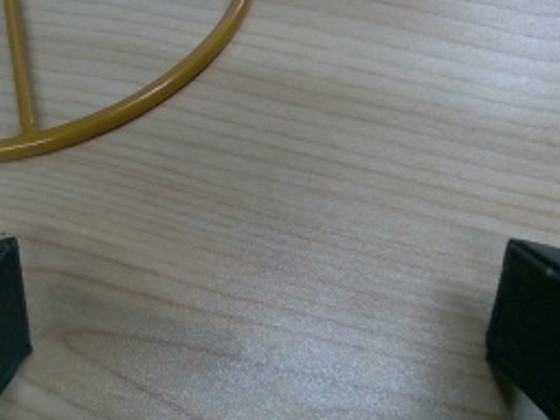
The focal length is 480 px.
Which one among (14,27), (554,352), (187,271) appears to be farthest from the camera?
(14,27)

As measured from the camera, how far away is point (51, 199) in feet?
0.332

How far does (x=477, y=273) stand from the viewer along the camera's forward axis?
10.5 centimetres

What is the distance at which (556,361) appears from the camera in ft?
0.246

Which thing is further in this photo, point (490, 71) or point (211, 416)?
point (490, 71)

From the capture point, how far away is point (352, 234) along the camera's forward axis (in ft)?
0.348

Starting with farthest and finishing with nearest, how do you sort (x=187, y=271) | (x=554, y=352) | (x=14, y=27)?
(x=14, y=27), (x=187, y=271), (x=554, y=352)

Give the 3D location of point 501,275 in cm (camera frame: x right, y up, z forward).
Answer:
(3.6, -1.1, 8.5)

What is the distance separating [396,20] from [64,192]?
0.333ft

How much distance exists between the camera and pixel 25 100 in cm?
11.1

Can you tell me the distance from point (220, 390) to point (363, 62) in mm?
91

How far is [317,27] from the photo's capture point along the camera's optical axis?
136 mm

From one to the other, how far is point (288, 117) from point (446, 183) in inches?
1.56

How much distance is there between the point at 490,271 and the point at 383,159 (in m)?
0.033

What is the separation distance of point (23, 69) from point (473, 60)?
0.389ft

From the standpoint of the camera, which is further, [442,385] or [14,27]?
[14,27]

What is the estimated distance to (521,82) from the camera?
13.4 cm

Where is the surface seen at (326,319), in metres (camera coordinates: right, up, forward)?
(0.009, -0.022, 0.096)

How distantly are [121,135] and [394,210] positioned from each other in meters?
0.066

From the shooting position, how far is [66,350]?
0.285 ft

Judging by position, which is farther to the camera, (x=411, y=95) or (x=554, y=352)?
(x=411, y=95)

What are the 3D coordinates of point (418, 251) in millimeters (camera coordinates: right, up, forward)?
(29, -9, 106)

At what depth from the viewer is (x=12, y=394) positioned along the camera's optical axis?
8.2cm
